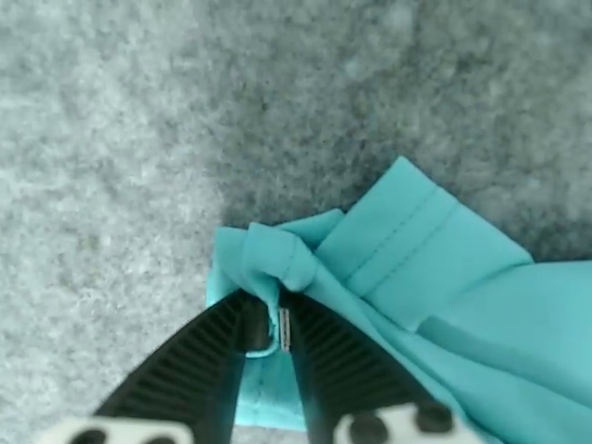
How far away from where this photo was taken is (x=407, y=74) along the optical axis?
96 millimetres

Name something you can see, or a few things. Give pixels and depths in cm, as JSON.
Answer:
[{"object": "shirt", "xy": [444, 270], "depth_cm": 11.0}, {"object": "table", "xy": [275, 172], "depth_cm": 10.6}]

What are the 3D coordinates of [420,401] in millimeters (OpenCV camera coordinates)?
(24, 35, 83)

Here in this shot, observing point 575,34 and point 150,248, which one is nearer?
point 575,34

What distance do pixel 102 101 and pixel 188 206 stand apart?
0.102 ft

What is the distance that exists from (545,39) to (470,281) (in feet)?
0.196

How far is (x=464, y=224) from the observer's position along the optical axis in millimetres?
107

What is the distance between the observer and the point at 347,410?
0.082 m

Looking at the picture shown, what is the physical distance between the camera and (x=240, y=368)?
10.9cm

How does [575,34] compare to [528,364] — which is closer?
[575,34]

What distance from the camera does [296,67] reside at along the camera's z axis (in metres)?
0.094

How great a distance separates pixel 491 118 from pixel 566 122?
0.062ft

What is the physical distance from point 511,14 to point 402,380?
81mm

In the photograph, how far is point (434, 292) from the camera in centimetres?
11.2

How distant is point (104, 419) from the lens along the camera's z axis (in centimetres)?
7.5

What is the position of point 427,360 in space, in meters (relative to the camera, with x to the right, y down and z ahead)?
(0.036, 0.038, 0.115)

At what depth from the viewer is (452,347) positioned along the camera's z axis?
118 millimetres
